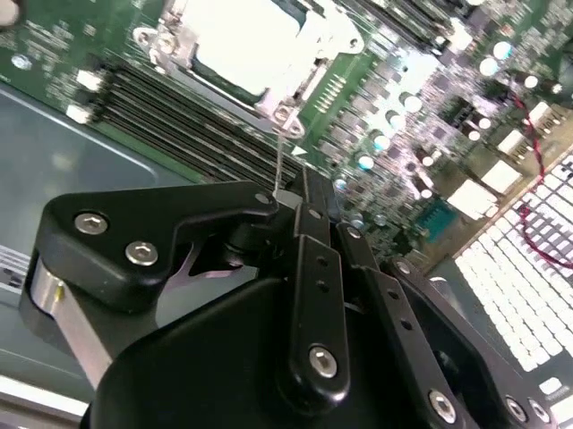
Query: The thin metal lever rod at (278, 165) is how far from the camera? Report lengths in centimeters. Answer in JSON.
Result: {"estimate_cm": 22.0}
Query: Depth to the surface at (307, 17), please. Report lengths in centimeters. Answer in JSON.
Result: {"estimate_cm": 17.5}
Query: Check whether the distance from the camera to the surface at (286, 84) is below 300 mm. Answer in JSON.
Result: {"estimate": true}
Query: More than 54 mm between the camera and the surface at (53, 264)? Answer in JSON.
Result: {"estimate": true}
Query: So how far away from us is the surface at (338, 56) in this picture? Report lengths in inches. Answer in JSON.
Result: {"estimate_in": 7.4}
